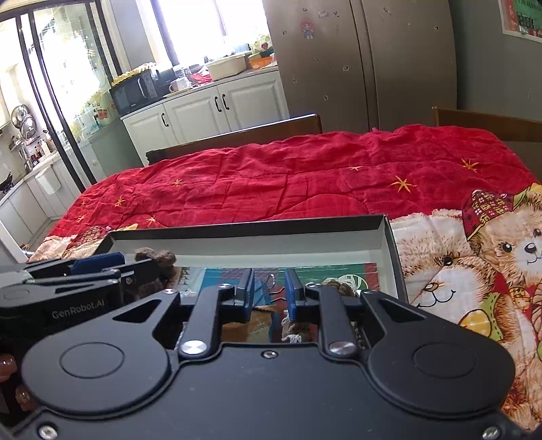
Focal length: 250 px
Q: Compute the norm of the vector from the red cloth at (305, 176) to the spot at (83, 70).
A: Close to 221.1 centimetres.
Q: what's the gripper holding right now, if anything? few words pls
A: nothing between the fingers
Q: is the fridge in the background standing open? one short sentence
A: No, its doors are closed.
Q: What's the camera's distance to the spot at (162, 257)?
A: Around 22.0 centimetres.
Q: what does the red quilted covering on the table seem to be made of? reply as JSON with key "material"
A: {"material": "fabric"}
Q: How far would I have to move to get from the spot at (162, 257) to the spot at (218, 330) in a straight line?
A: I get 17.8 centimetres.
